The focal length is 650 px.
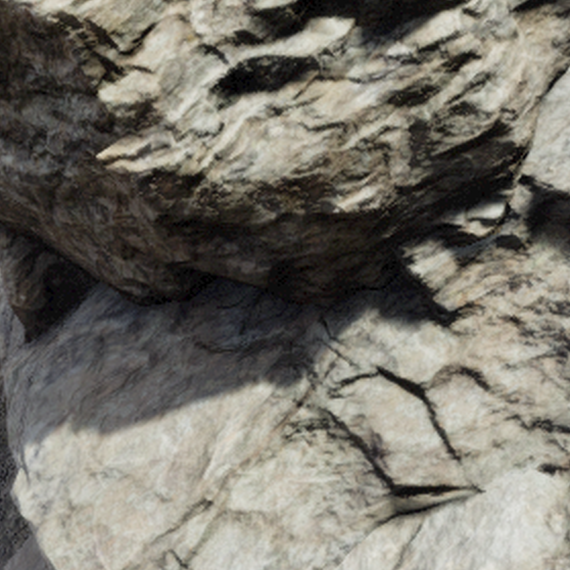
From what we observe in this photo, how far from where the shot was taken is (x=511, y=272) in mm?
4524

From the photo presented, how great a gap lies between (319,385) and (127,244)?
1.82 metres

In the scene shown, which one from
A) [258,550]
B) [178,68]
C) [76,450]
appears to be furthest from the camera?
[76,450]

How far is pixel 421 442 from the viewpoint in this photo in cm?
467

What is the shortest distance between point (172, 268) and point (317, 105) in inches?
77.5

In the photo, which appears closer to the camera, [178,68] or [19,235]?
[178,68]

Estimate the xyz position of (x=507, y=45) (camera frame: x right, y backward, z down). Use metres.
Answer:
(1.44, -3.90, -1.54)

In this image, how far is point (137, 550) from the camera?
5250mm

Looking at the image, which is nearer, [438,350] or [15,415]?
[438,350]

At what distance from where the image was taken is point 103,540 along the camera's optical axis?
5.36 metres

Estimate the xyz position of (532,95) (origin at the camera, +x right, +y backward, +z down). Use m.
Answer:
(1.65, -4.05, -1.27)

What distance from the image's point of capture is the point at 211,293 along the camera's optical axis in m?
5.77

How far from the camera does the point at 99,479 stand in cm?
557

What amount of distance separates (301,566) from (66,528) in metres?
1.86

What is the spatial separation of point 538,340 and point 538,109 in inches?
62.7

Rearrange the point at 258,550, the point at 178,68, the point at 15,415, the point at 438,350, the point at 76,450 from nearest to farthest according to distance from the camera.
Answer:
the point at 178,68
the point at 438,350
the point at 258,550
the point at 76,450
the point at 15,415

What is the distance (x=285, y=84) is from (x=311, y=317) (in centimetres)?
195

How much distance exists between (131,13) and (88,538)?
384 cm

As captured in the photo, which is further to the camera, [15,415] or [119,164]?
[15,415]

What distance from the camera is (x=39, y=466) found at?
5.97 m

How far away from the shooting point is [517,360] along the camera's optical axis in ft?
14.7

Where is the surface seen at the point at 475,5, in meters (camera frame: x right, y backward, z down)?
(1.18, -3.73, -1.73)

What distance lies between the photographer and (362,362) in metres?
4.98
